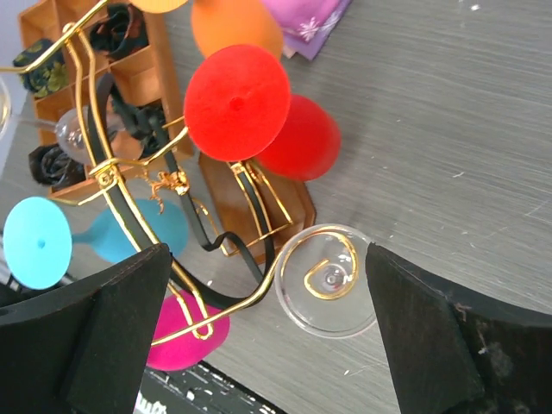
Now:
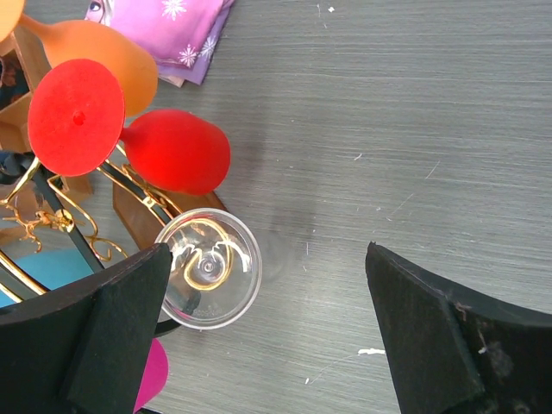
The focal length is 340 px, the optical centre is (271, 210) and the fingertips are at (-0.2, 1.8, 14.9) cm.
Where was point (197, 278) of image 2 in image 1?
[317, 286]
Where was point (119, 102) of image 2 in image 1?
[282, 96]
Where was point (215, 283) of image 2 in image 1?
[334, 295]
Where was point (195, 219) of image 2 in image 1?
[328, 231]
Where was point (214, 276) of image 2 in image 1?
[335, 288]
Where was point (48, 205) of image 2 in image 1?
[166, 165]
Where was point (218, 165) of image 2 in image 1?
[327, 158]
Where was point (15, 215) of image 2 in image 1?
[144, 173]
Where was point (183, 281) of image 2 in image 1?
[303, 287]
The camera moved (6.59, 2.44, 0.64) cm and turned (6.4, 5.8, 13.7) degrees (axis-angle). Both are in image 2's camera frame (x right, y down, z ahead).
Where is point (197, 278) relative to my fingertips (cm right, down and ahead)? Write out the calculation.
In image 1: (317, 286)
Lens distortion: small
Corrected for the turn = (317, 286) rotated by (-6.4, -5.8, -13.7) degrees = (305, 316)
Shift in x = 305 - 197 = 108 px
Pixels from centre = 305 - 271 = 34 px
Depth = (focal length * move right - pixels from centre * move ahead) / shift = (340 * 6.59 - 34 * 0.64) / 108 = (2240.6 - 21.76) / 108 = 2218.84 / 108 = 20.5 cm
Right of the camera = (x - centre x) * depth / focal length = (197 - 271) * 20.5 / 340 = -4.5 cm
Down from the camera = (y - centre y) * depth / focal length = (278 - 210) * 20.5 / 340 = 4.1 cm
Offset = (right, down, depth) - fingertips = (-4.5, 4.1, 20.5) - (-0.2, 1.8, 14.9) = (-4.3, 2.3, 5.6) cm
Is that point where the fingertips would close? no
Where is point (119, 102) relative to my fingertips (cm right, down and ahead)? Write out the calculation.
In image 1: (282, 96)
Lens distortion: small
Corrected for the turn = (282, 96) rotated by (-6.4, -5.8, -13.7) degrees = (226, 141)
Shift in x = 226 - 119 = 107 px
Pixels from centre = 226 - 271 = -45 px
Depth = (focal length * move right - pixels from centre * move ahead) / shift = (340 * 6.59 - (-45) * 0.64) / 107 = (2240.6 - (-28.8)) / 107 = 2269.4 / 107 = 21.2 cm
Right of the camera = (x - centre x) * depth / focal length = (119 - 271) * 21.2 / 340 = -9.5 cm
Down from the camera = (y - centre y) * depth / focal length = (102 - 210) * 21.2 / 340 = -6.7 cm
Offset = (right, down, depth) - fingertips = (-9.5, -6.7, 21.2) - (-0.2, 1.8, 14.9) = (-9.3, -8.5, 6.3) cm
Is that point where the fingertips would close? no
